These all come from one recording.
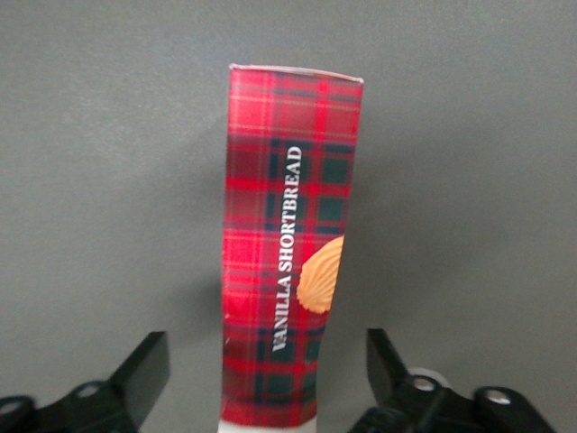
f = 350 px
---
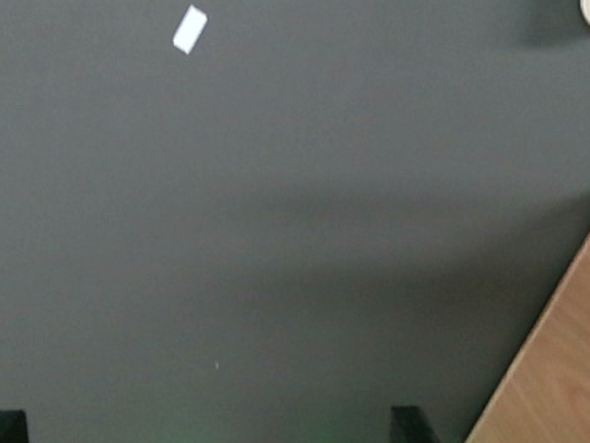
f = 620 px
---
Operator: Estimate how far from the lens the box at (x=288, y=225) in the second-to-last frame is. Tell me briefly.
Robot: Its depth is about 11.6cm.
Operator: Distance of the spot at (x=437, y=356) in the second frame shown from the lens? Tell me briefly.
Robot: Around 69.5cm.
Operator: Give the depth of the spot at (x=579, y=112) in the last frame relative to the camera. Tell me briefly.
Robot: Around 61.6cm.
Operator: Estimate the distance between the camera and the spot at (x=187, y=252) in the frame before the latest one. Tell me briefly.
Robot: The depth is 21.1cm.
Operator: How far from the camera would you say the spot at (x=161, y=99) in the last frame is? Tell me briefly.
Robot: Approximately 57.8cm.
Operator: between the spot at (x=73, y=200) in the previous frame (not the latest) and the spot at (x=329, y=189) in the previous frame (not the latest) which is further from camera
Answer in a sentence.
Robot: It's the spot at (x=73, y=200) in the previous frame (not the latest).
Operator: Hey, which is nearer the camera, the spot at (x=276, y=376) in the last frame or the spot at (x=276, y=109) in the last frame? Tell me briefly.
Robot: The spot at (x=276, y=109) in the last frame, I think.
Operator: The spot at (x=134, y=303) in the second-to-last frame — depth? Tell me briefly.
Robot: About 21.5cm.
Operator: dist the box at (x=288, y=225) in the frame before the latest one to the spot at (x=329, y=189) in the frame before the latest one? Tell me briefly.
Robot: They're about 1.8cm apart.
